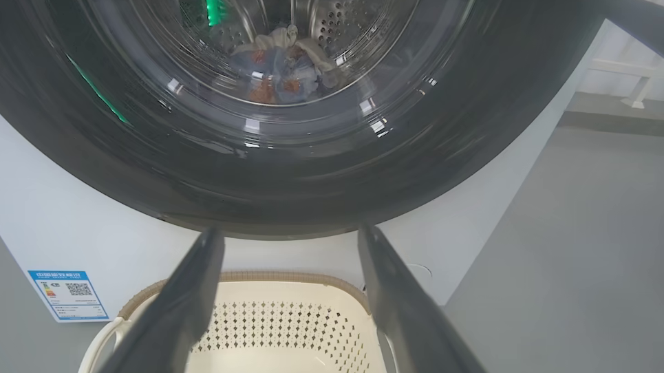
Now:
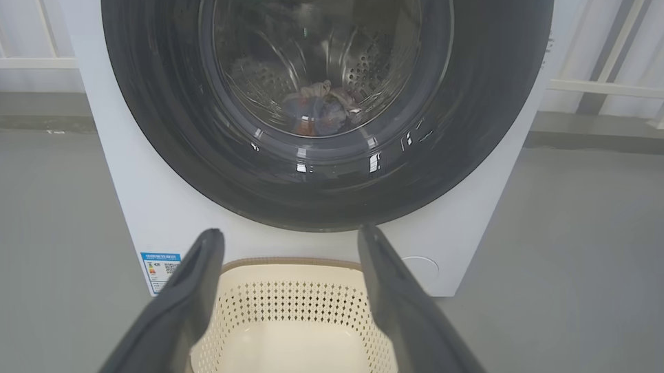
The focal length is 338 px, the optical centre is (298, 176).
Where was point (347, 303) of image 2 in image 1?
[320, 325]
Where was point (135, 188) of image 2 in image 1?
[2, 181]
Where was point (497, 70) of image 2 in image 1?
[560, 0]
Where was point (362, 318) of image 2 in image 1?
[339, 344]
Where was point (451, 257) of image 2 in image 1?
[450, 260]
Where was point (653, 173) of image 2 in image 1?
[630, 152]
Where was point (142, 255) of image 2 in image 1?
[32, 274]
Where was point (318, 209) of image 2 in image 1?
[281, 210]
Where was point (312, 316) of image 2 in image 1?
[274, 340]
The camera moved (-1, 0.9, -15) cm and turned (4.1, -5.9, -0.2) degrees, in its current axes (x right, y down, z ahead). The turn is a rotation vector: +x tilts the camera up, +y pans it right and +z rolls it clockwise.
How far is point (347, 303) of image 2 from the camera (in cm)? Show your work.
Same point in image 1: (320, 325)
Lens distortion: small
With the camera's turn undone = (320, 325) rotated by (-4.1, 5.9, 0.2) degrees = (356, 357)
Disparity in y = 357 - 303 = 54 px
Pixels from centre = 357 - 176 = 181 px
Depth = (focal length · move down - pixels from centre · move ahead) / disparity = (338 · 0.9 - 181 · (-15)) / 54 = (304.2 - (-2715)) / 54 = 3019.2 / 54 = 55.9 cm
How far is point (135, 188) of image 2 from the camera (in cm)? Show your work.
Same point in image 1: (2, 181)
Lens distortion: too large to triangulate
Depth ≈ 48.2 cm
